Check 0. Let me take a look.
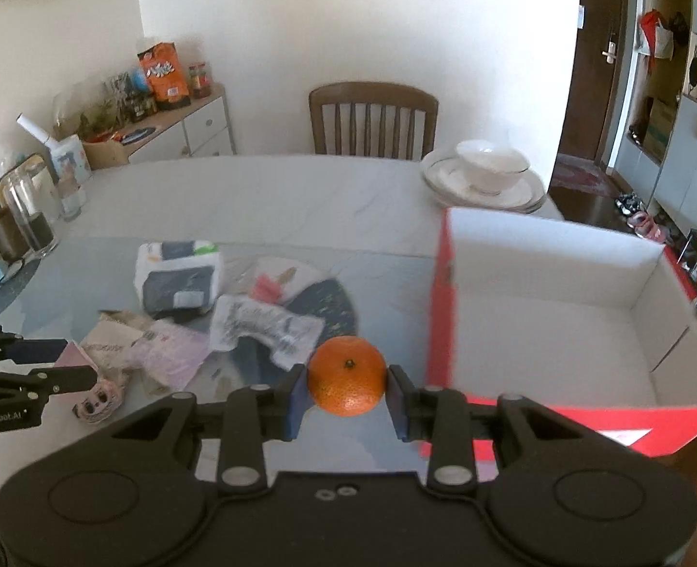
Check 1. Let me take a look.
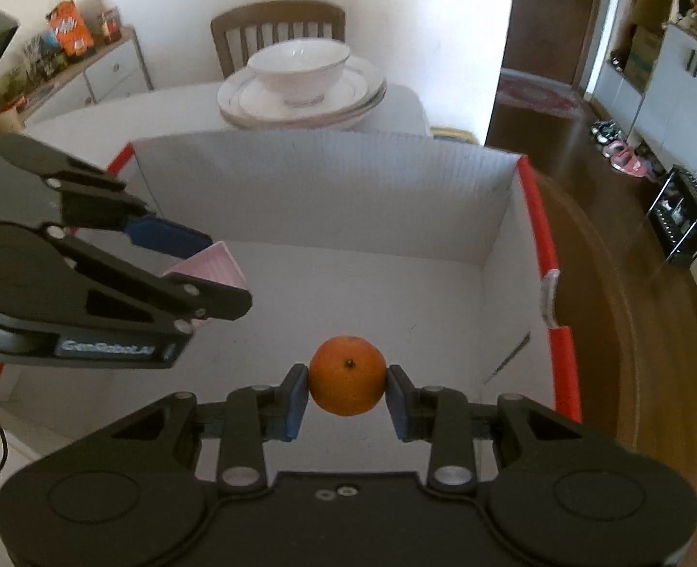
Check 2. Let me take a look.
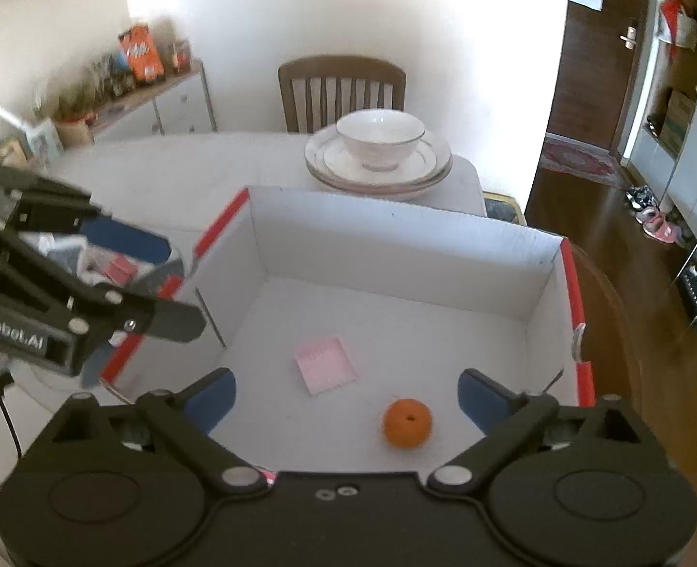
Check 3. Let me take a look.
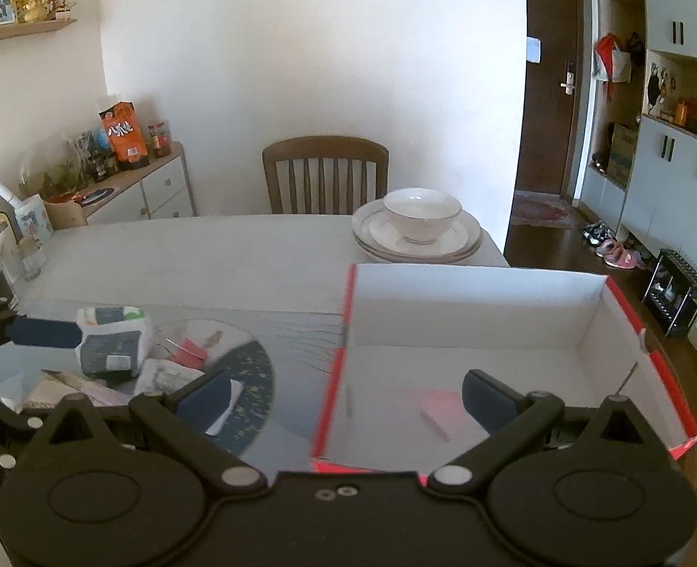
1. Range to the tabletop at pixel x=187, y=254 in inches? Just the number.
23.7
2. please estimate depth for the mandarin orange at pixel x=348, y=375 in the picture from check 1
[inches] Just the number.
5.0
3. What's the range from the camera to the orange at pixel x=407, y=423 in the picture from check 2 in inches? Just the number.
9.2
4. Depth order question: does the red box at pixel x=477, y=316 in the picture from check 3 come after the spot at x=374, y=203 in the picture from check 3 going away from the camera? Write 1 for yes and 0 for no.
0
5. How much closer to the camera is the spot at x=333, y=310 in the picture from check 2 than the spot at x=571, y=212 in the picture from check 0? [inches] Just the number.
62.7
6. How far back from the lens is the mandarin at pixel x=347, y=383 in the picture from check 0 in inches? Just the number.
5.0
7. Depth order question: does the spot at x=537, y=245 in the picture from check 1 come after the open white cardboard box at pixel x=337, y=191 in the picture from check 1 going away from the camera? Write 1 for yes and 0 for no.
0
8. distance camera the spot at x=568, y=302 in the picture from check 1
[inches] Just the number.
9.8
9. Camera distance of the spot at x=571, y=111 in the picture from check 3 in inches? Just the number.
91.1
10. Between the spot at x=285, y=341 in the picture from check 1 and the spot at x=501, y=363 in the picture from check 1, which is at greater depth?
spot at x=285, y=341 in the picture from check 1
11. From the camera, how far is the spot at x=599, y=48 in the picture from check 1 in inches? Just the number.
67.5
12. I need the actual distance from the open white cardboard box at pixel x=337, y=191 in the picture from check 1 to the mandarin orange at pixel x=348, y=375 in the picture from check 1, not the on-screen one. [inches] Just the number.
5.8
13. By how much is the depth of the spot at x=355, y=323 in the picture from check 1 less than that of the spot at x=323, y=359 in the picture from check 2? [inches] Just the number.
2.0
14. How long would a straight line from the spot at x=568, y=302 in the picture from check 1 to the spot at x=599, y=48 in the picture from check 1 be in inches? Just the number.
110.7
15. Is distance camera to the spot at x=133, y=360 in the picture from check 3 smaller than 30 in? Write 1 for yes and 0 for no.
1
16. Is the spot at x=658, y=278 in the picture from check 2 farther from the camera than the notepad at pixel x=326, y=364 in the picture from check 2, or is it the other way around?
spot at x=658, y=278 in the picture from check 2
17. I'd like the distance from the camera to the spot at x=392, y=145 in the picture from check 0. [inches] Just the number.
48.6
